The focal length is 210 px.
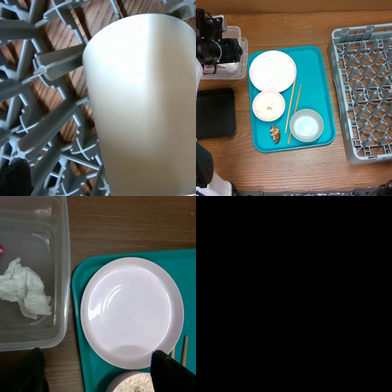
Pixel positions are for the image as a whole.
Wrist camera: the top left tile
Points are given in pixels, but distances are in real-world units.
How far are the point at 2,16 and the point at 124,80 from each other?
14.3 cm

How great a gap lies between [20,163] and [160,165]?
59mm

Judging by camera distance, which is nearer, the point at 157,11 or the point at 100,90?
the point at 100,90

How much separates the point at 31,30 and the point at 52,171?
13.9cm

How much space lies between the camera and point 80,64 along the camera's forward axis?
0.140 meters

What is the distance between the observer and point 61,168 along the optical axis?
0.710 feet

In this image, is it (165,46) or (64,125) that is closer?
(165,46)

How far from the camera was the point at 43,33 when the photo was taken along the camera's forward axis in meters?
0.193

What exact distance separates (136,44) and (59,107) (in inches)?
4.03

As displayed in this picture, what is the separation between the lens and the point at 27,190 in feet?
0.326

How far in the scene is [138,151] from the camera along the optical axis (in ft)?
0.290

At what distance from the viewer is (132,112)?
0.300 feet

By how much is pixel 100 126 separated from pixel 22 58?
0.120 m

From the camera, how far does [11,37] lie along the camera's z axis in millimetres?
161

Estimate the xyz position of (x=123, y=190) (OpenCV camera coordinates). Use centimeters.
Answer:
(1.2, 4.1, 9.3)

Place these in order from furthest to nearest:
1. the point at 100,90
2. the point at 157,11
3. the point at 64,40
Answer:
the point at 64,40 > the point at 157,11 > the point at 100,90

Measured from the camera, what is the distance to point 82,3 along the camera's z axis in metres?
0.173

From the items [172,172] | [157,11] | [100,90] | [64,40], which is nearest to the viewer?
[172,172]

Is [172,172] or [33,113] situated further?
[33,113]

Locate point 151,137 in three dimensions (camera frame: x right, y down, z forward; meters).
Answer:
(0.023, 0.017, 0.087)

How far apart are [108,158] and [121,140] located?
0.045ft

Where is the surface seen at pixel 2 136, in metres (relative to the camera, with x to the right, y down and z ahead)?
(-0.086, 0.036, 0.207)

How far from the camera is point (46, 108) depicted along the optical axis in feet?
0.708
